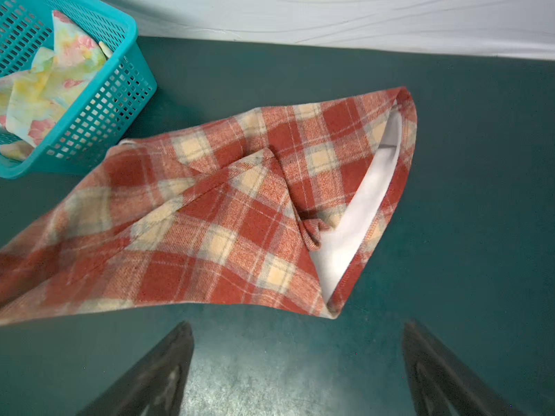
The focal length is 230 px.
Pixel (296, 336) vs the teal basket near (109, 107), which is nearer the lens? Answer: Pixel (296, 336).
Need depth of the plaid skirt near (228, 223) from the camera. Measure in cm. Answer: Approx. 33.5 cm.
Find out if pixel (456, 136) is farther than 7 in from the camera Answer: Yes.
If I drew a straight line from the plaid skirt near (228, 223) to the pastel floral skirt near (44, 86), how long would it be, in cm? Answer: Approx. 34.1 cm.
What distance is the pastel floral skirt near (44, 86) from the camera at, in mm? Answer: Approx. 373 mm.
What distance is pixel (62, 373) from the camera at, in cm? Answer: Approx. 36.0 cm.
